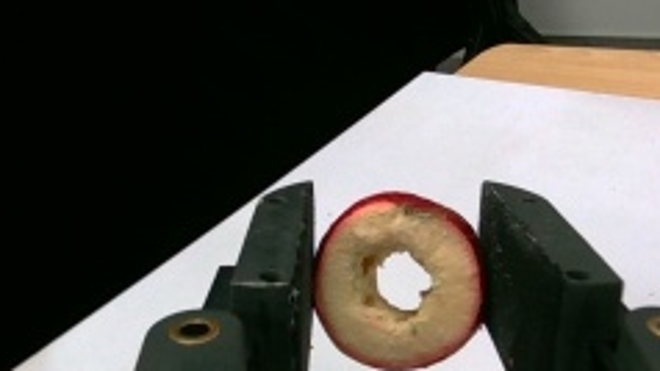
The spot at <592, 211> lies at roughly 35.3 cm from the camera.
